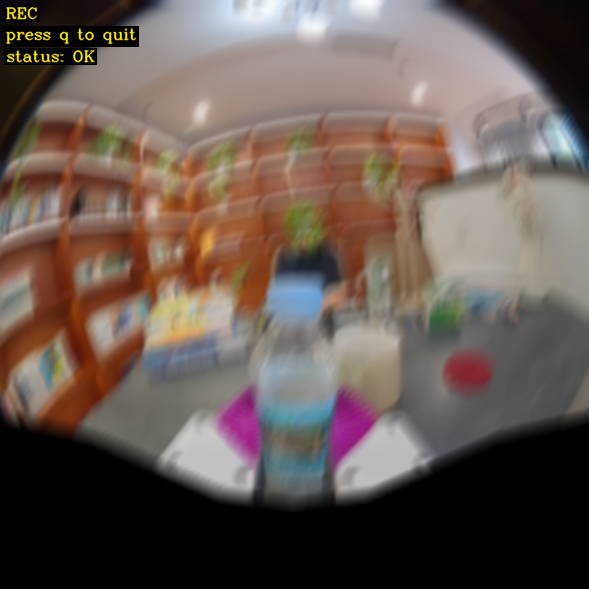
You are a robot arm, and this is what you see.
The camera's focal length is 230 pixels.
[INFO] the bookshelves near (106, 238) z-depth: 131 centimeters.
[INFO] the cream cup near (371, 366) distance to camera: 21 centimeters.
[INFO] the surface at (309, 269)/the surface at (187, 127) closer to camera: The surface at (309, 269).
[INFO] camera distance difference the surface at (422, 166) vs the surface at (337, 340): 190 centimeters.
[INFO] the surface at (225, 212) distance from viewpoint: 238 centimeters.
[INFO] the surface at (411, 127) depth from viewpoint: 196 centimeters.
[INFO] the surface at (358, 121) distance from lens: 198 centimeters.
